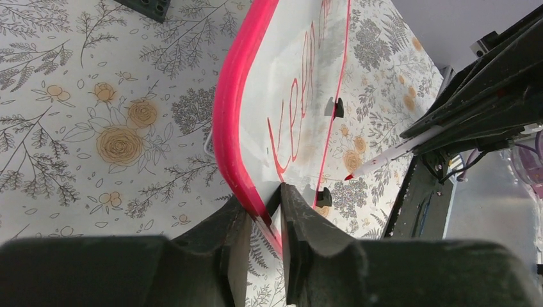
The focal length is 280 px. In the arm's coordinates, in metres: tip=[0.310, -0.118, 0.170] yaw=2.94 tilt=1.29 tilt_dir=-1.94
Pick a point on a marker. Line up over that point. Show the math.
Marker: at (404, 147)
Spot straight below the gripper: (188, 224)
Offset right in the image: about 0.113 m
Offset up in the image: about 0.047 m
Image right, in the arm's axes = (cos(yaw), sin(yaw)) = (cos(2.94), sin(2.94)) = (-0.980, 0.200)
Image up, in the arm's axes = (-sin(yaw), cos(yaw)) = (-0.200, -0.980)
Move = offset right * image right + offset up * image up = 0.113 * (-0.980, 0.200) + 0.047 * (-0.200, -0.980) = (-0.120, -0.023) m
New position = tip + move = (0.310, -0.118) + (-0.120, -0.023) = (0.190, -0.141) m
Length of the move = sqrt((-0.120)^2 + (-0.023)^2) = 0.122 m
Lined up before the move (within 0.02 m)? 0.122 >= 0.02, so no
